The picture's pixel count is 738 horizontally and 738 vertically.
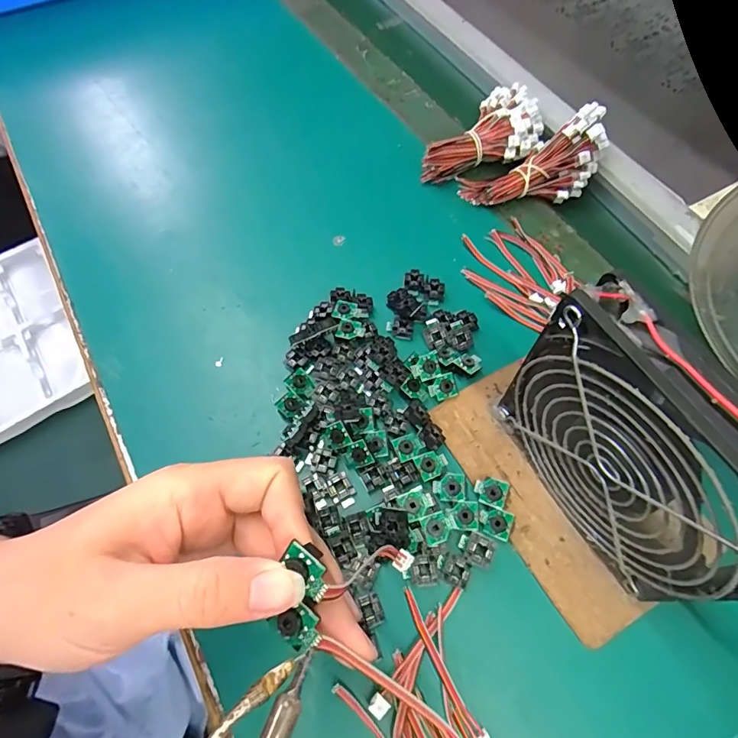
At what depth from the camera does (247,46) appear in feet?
1.497

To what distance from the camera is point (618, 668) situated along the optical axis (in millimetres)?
219

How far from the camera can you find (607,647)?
22.4 cm

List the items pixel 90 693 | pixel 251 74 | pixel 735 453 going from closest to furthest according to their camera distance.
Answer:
pixel 735 453, pixel 90 693, pixel 251 74

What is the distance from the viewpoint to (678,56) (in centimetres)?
45.5

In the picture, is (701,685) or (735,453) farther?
(701,685)

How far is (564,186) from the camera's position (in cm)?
35.6

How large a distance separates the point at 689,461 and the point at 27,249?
0.827 metres

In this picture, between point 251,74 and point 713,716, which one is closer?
point 713,716

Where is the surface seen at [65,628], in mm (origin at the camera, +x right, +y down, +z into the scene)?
(-88, 75, 134)

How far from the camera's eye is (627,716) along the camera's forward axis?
21.1cm

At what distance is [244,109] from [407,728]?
0.464 meters

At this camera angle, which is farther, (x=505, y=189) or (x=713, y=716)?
(x=505, y=189)

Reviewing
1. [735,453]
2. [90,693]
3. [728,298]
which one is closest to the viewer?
[735,453]

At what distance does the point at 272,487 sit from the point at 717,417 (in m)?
0.149

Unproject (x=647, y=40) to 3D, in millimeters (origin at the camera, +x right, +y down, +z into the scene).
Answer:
(283, -333, 467)

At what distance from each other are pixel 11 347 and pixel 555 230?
685 mm

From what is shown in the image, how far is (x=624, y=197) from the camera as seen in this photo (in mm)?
353

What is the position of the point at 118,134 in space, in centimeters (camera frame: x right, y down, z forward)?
(-21.8, -20.4, 40.1)

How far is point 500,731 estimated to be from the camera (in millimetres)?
211

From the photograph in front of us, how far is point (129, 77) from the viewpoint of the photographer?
0.453m

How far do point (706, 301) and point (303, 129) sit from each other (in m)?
0.333

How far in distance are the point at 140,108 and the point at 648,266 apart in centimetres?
45.4
